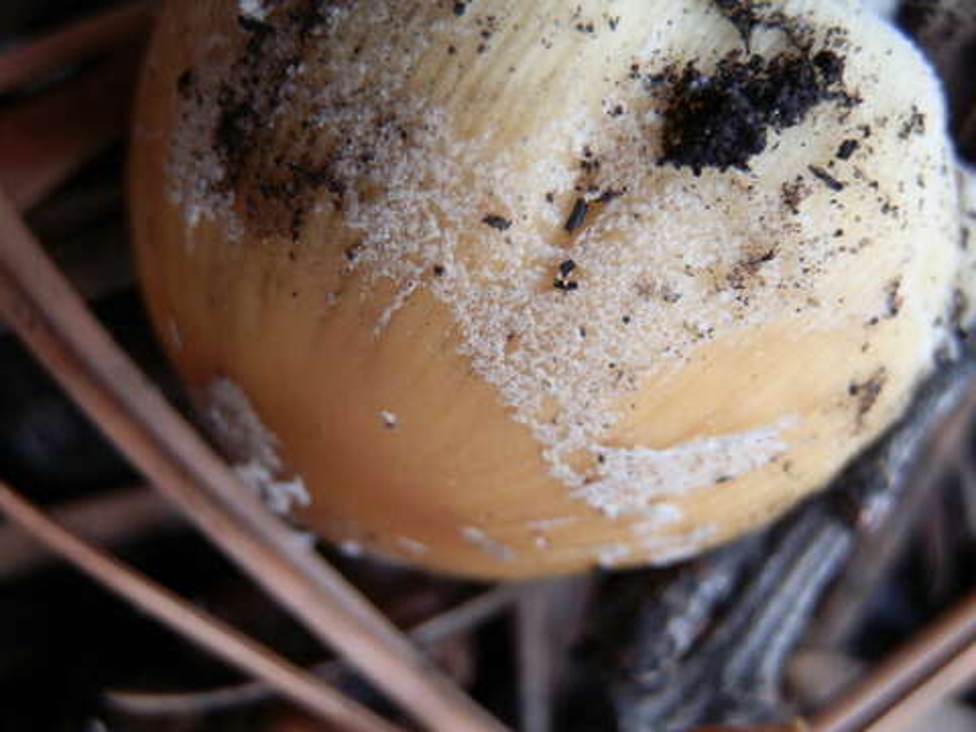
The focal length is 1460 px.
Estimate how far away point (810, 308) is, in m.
0.084
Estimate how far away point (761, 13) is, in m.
0.084
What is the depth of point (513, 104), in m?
0.082
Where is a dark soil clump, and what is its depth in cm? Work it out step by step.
Location: (743, 106)
Opposite edges: (663, 141), (842, 62)
Apparent span = sqrt((842 - 663)^2 + (141 - 62)^2) = 196 px
Physical span ≈ 1.1 cm
Distance = focal length * physical span / apparent span = 1460 * 1.1 / 196 = 8.2 cm
